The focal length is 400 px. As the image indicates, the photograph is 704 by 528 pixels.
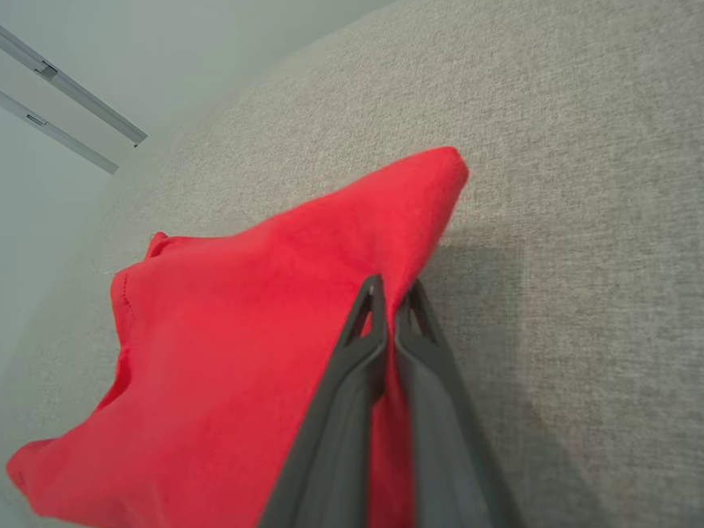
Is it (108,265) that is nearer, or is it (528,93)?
(528,93)

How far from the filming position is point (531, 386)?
0.12m

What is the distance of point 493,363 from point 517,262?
1.45 inches

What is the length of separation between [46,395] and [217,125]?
0.872 ft

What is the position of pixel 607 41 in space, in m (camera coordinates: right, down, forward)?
(0.109, -0.095, 0.156)

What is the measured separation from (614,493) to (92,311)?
14.66 inches

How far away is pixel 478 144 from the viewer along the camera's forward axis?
0.17 meters

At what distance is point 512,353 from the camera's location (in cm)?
12.7

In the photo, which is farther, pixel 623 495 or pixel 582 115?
pixel 582 115

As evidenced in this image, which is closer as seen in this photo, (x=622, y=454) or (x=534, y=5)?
(x=622, y=454)

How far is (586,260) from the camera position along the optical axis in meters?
0.12

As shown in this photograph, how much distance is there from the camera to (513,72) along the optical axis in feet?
0.58

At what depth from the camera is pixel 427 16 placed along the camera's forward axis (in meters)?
0.25

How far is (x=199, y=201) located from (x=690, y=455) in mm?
314

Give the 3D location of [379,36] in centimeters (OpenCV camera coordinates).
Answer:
(1.9, -16.3, 27.5)

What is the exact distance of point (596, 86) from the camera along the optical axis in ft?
0.49

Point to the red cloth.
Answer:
(225, 351)

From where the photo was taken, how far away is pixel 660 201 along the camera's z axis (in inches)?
4.66
